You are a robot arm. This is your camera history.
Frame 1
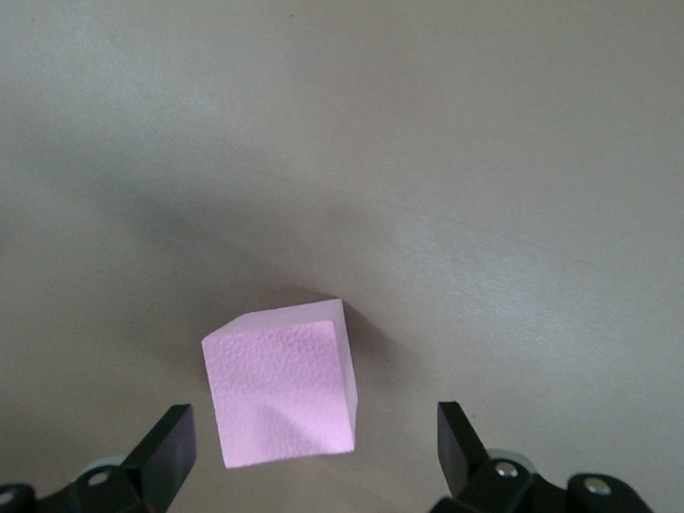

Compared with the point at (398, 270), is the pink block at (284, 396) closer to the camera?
yes
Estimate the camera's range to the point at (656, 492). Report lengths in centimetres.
around 23.2 cm
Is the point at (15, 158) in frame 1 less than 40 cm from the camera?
yes
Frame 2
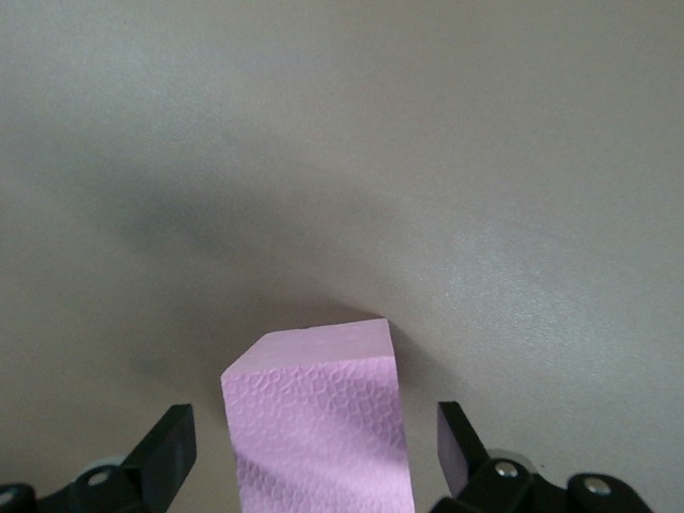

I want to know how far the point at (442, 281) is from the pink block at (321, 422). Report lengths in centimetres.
around 8.8 cm
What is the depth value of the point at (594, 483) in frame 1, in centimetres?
around 9.6 cm
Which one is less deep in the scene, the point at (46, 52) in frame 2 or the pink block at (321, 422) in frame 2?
the pink block at (321, 422) in frame 2
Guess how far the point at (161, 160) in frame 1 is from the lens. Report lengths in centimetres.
around 23.5 cm
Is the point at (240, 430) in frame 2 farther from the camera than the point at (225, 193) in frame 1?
no
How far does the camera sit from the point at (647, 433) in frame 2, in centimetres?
around 18.8 cm
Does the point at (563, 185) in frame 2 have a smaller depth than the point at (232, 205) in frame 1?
yes
